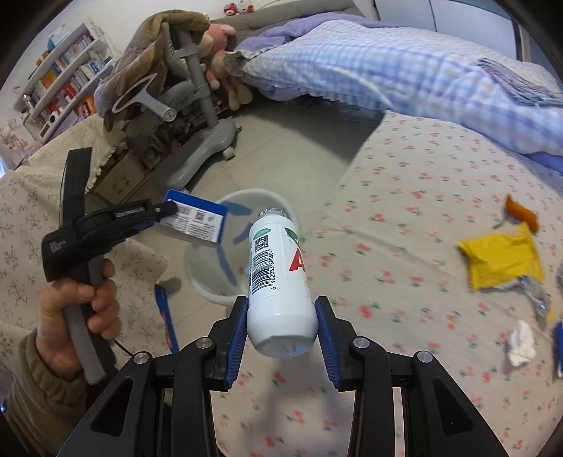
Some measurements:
Input: What depth does the camera see the flowered bed sheet at (405,197) at (cm)? Reply in plain English.
Output: It's 23.1 cm away.
Input: Estimate the camera's range to the white bottle at (278,281). Answer in cm. Reply in plain English.
Output: It's about 10.7 cm away.
Input: Is the camera more than 20 cm away from point (249,317)? True or false?
Output: false
Input: what is distance between the white bottle at (278,281) and the flowered bed sheet at (405,197)
Answer in cm. Reply in plain English.
Output: Estimated: 21.1 cm.
